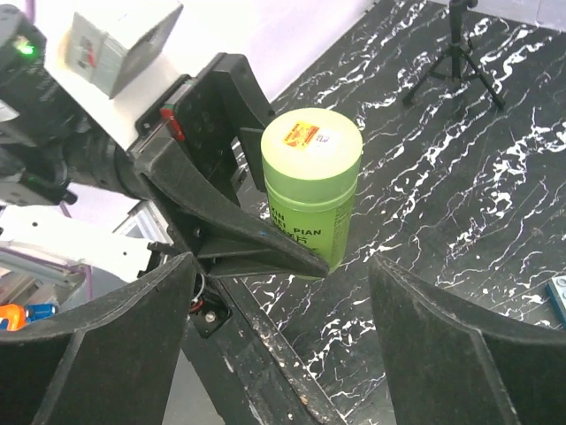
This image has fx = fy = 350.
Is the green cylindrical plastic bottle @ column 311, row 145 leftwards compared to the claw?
no
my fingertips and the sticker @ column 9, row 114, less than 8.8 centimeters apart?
no
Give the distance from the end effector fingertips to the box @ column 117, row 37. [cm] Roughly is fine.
I'd put it at 11 centimeters.
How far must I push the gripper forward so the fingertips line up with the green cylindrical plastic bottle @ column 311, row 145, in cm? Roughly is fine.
5 centimeters.
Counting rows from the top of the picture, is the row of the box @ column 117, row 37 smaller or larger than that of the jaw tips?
The row number is smaller for the box @ column 117, row 37.
